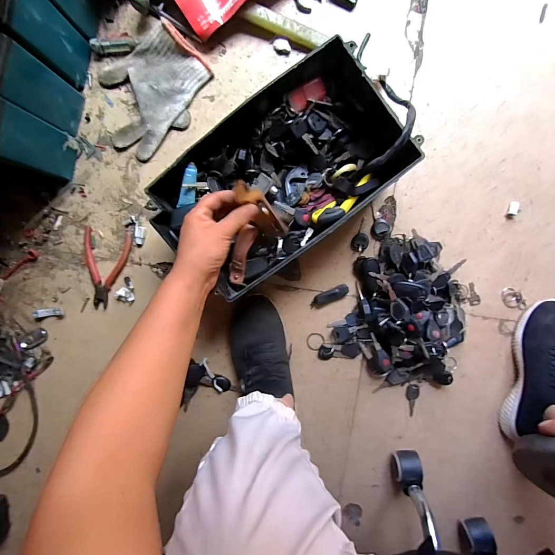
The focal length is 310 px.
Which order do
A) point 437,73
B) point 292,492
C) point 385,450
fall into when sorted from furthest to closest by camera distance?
point 385,450 → point 437,73 → point 292,492

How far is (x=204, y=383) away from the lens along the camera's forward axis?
22.00 inches

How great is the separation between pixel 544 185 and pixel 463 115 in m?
0.182

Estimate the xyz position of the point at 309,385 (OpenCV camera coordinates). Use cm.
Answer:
(5.9, 19.8, 56.2)

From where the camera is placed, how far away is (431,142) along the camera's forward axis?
520 mm

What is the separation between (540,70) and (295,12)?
1.362 ft

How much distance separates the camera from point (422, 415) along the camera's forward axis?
55.7 centimetres

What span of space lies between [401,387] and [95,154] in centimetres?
68.6

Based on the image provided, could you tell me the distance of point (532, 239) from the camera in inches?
20.69

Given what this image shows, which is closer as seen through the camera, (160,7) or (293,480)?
(293,480)

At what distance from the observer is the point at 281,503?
0.704ft

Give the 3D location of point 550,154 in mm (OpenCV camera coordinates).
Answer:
(457, -206, 514)

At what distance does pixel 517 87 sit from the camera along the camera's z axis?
50.9cm

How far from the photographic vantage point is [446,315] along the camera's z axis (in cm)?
52.1

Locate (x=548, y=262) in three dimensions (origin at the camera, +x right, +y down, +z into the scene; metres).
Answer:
(0.468, -0.025, 0.531)

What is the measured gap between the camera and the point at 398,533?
56.7 cm

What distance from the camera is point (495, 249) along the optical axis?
0.530m

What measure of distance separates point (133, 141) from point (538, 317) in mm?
740

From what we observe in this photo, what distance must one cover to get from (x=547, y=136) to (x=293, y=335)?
543 mm

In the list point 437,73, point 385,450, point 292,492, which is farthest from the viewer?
point 385,450

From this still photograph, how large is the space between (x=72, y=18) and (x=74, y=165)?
21.9 centimetres

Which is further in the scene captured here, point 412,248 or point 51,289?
point 51,289

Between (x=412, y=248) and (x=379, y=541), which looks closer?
(x=412, y=248)
